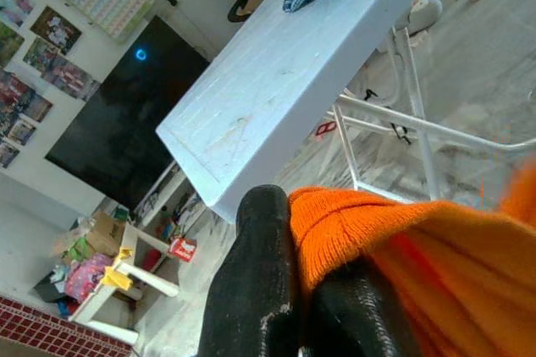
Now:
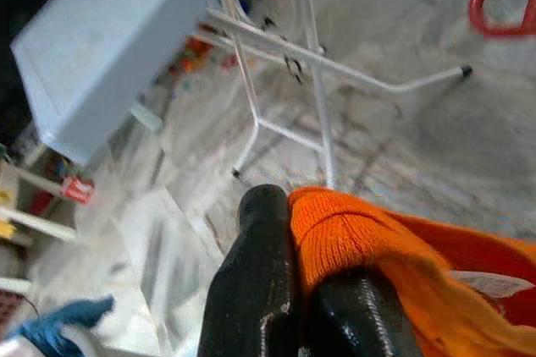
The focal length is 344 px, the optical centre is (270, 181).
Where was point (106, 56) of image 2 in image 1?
[258, 133]
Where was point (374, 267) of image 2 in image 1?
on the gripper
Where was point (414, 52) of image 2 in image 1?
[525, 110]
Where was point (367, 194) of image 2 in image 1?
hidden
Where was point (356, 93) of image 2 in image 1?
[461, 154]
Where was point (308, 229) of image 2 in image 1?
on the gripper
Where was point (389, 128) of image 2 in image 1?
[503, 188]
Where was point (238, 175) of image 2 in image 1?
hidden
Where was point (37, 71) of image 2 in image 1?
[185, 147]
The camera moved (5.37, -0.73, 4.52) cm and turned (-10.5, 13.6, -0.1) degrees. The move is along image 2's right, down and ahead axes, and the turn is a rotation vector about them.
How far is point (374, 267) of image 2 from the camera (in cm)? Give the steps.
Match in image 1: it moves with the camera, so can't triangulate
Depth by eye ≈ 6.1 cm
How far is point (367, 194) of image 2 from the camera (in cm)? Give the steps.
Match in image 1: hidden, so can't triangulate
Depth by eye ≈ 89.4 cm
